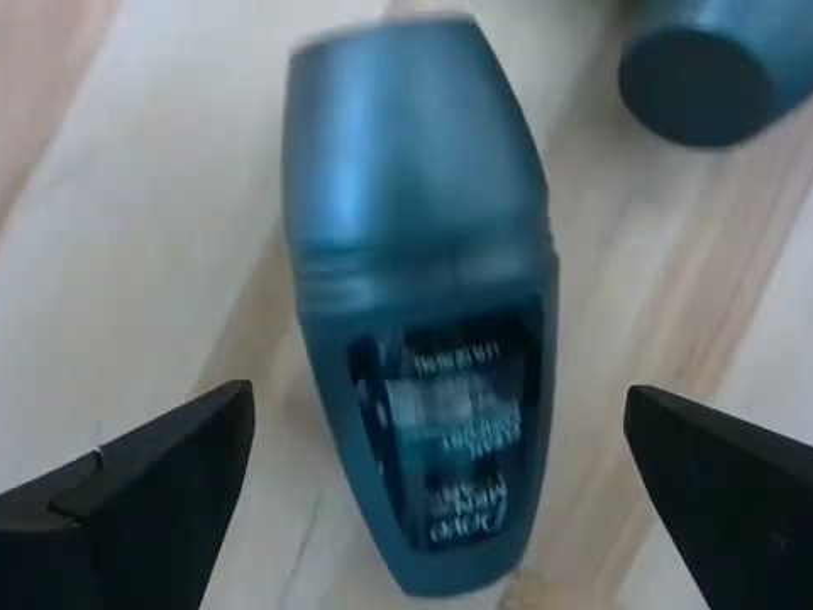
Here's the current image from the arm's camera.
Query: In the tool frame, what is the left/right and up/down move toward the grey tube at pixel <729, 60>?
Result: right: 49mm; up: 64mm
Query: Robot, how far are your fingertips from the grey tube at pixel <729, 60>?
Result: 81mm
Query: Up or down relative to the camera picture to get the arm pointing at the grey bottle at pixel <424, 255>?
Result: up
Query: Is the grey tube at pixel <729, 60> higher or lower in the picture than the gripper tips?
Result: higher
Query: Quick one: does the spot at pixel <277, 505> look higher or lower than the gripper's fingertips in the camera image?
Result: lower
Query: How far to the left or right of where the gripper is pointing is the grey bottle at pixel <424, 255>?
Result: left: 6mm
